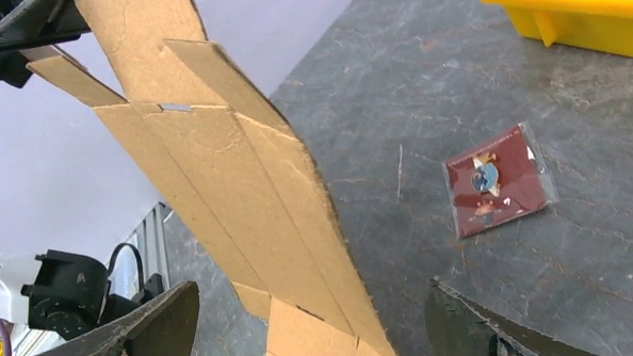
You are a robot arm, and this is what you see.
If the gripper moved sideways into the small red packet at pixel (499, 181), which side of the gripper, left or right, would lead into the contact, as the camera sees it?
Right

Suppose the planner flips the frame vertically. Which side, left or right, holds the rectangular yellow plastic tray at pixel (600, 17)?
Right

